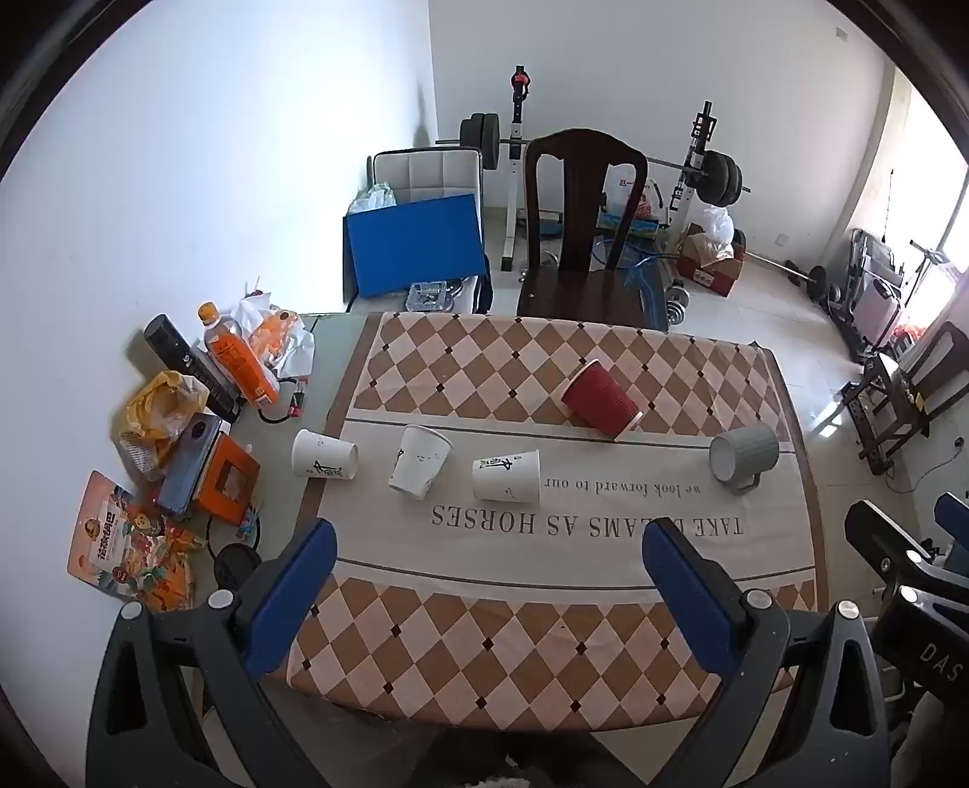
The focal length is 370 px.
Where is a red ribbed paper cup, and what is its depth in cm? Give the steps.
Position in the image: (600, 400)
Edges: (574, 375), (631, 428)
Apparent size = sqrt((631 - 574)^2 + (428 - 375)^2) = 78 px
Real size ≈ 11.5 cm
Depth = focal length * real size / apparent size = 370 * 11.5 / 78 = 54.6 cm
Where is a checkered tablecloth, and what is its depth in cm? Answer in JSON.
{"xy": [485, 643], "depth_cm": 41.1}
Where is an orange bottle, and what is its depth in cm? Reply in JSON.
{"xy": [240, 358], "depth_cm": 50.1}
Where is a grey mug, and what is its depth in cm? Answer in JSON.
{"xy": [744, 456], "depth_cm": 46.2}
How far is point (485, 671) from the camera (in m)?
0.39
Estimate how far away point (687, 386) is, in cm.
62.3
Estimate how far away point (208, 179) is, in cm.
42.7
